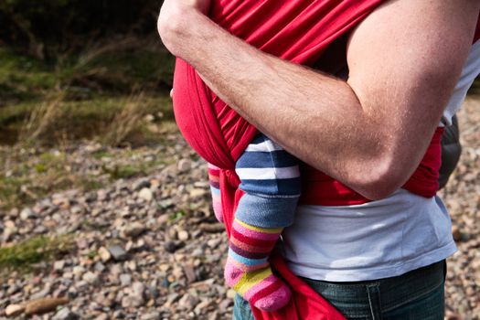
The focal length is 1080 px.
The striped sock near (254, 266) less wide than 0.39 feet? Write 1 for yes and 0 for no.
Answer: 1
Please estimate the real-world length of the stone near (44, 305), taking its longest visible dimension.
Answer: approx. 0.3 feet
